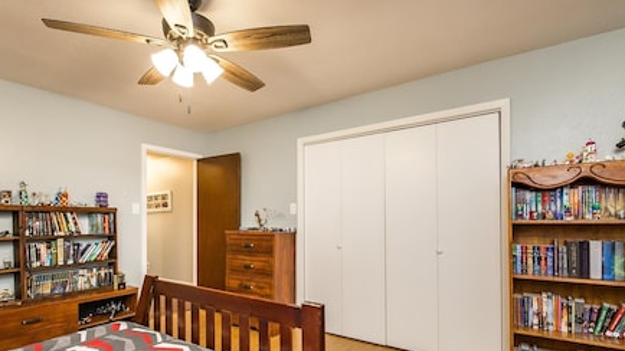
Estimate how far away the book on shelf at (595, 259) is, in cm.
210.2
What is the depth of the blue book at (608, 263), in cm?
207.6
